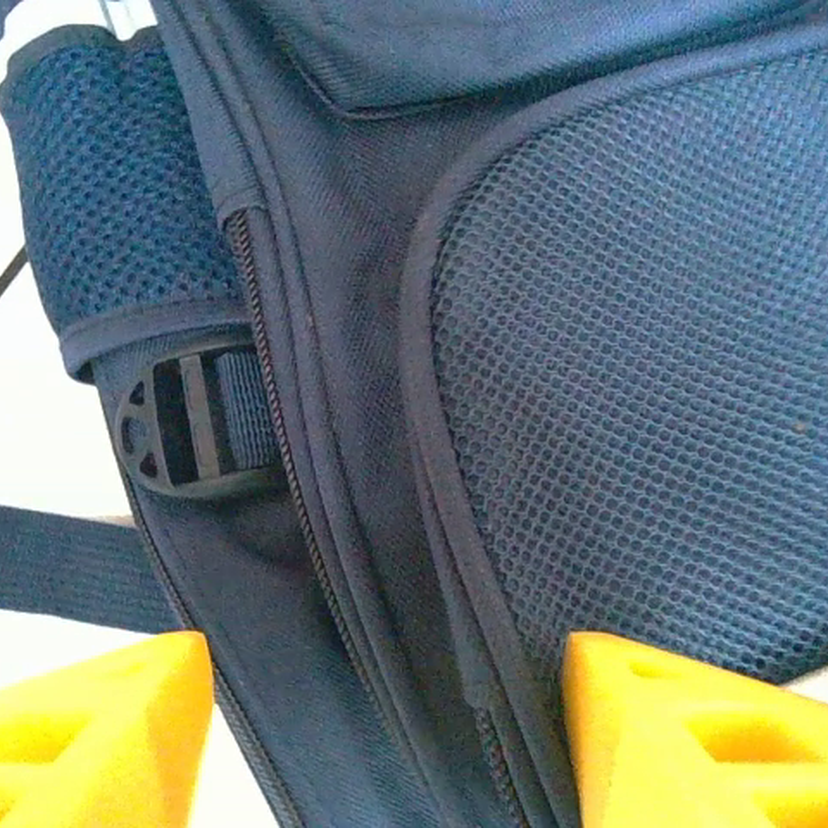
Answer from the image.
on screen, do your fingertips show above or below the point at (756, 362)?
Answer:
below
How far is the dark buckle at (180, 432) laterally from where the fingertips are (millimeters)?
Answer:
left 36
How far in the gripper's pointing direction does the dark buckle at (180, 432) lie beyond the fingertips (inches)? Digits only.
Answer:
1.5
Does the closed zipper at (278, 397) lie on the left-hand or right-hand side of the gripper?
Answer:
left
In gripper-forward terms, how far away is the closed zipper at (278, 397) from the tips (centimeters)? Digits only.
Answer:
3.4
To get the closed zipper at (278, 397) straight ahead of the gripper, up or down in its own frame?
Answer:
up
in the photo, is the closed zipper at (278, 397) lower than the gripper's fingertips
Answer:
no
